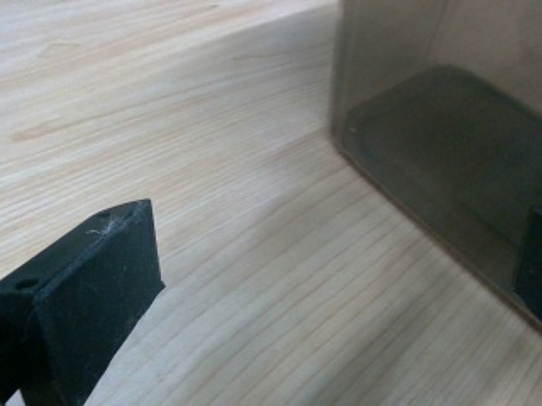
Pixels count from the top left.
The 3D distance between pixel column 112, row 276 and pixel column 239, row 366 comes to 6.5cm.
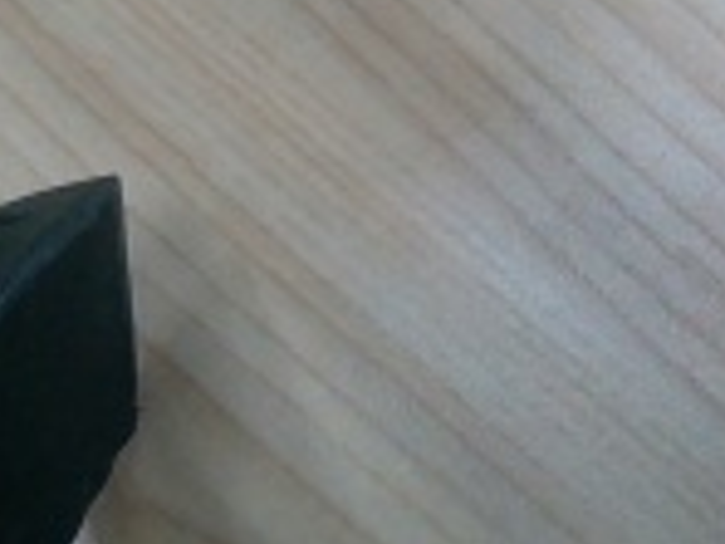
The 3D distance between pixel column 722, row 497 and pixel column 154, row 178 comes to 6.5cm.
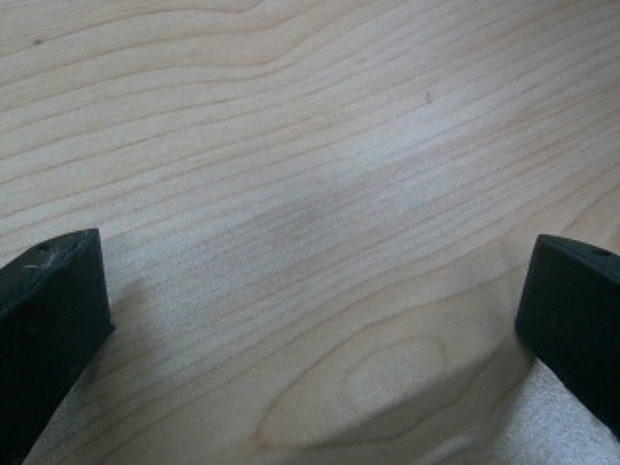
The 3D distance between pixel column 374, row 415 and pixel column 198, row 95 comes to 9.6cm.
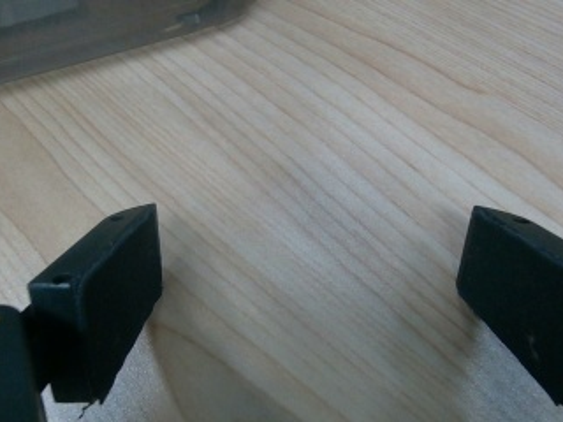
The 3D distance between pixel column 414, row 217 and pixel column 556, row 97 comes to 7.4cm.
